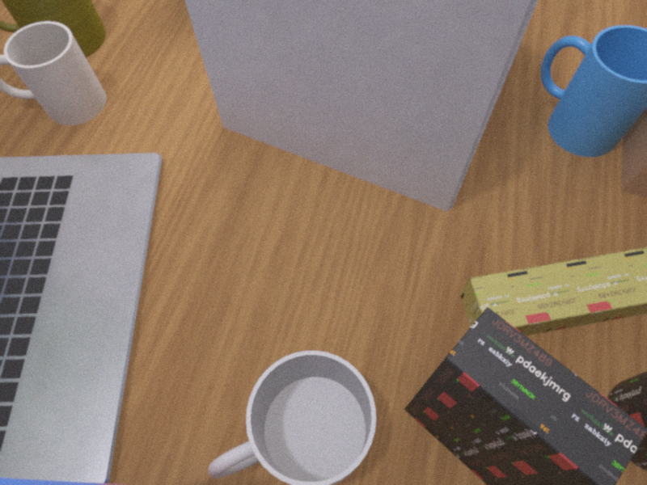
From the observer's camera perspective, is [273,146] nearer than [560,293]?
No

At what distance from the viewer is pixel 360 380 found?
337 millimetres

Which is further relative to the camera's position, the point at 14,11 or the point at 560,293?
the point at 14,11

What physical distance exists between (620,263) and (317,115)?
0.970 feet

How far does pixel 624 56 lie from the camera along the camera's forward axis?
0.480 meters

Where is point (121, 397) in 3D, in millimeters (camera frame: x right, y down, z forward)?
(-166, 127, 399)

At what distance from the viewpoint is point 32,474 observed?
0.373m

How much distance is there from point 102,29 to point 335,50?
1.265 ft

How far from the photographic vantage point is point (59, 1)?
53.5 cm

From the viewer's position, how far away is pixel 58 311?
1.422 ft

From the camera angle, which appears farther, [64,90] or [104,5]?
[104,5]

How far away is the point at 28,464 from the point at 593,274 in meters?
0.480

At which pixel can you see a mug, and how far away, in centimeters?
[57, 78], 49.4 centimeters

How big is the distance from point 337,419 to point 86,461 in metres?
0.198

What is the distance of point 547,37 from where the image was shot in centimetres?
60.0

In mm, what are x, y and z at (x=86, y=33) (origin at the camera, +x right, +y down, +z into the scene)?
(-283, -250, 581)

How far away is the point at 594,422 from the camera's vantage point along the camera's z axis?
0.235 meters

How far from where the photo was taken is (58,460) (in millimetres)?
377
